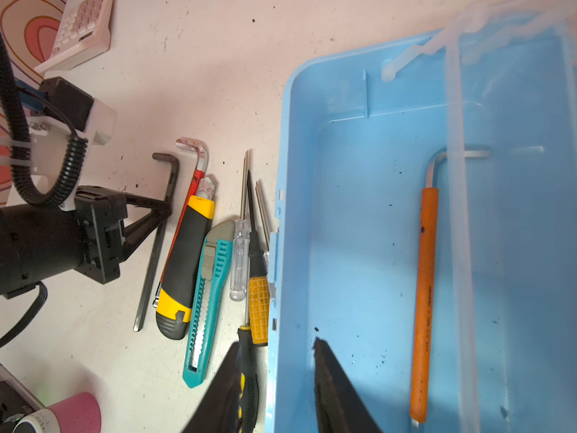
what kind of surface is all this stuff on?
It's all on a plain, pale, off-white surface, like a tabletop.
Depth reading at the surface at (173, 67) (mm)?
326 mm
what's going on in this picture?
A black robot gripper is at a dark l-shaped key next to a row of cutters and screwdrivers, while a blue bin to the right holds an orange-handled l-shaped tool.
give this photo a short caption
A robot gripper reaches for hand tools lined up beside a blue bin.
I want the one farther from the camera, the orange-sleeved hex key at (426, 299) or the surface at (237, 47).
the surface at (237, 47)
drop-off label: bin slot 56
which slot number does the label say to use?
The label says slot 56.
